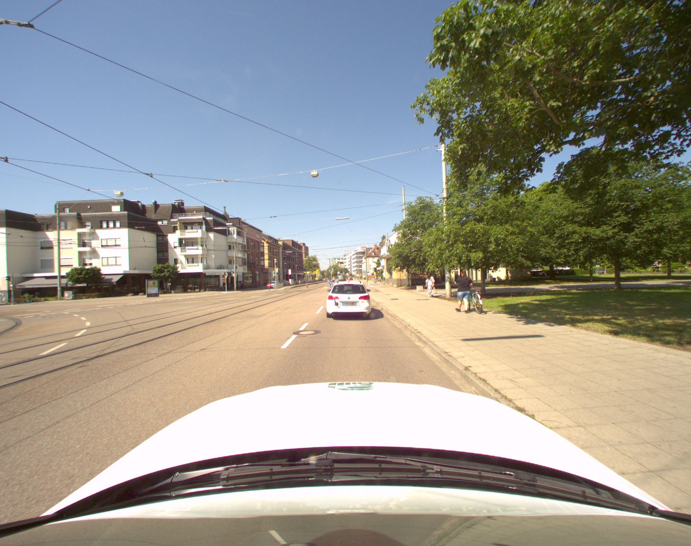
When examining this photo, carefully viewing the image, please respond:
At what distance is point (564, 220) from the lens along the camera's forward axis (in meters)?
18.3

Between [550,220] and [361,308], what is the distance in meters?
14.4

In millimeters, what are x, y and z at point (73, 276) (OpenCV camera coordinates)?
(-35159, 512, 36442)

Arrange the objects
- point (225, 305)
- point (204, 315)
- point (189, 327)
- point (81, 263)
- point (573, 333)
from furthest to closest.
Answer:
point (81, 263) → point (225, 305) → point (204, 315) → point (189, 327) → point (573, 333)

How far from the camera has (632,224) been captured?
710 inches

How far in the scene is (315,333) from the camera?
7.69 m

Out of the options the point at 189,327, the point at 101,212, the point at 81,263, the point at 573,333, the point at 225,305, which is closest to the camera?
the point at 573,333

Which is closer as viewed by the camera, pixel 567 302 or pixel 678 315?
pixel 678 315

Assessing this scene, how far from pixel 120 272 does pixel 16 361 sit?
4200 cm

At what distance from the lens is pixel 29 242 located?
41528 mm

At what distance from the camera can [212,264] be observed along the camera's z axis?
4775cm

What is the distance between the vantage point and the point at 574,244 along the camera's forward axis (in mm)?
17562

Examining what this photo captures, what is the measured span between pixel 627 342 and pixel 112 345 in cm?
1153

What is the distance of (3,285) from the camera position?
38.8 meters

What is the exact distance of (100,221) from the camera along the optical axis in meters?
42.2

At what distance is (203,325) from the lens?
10.5 meters

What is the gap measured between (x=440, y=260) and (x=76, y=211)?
57.4 metres

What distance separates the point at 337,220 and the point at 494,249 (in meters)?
22.3

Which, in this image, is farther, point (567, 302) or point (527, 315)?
point (567, 302)

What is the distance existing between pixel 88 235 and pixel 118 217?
17.2 feet

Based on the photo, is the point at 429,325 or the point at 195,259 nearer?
the point at 429,325

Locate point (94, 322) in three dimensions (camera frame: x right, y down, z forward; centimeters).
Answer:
(-1124, 221, 1261)

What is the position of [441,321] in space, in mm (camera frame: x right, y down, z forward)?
(2946, 1485, 8575)
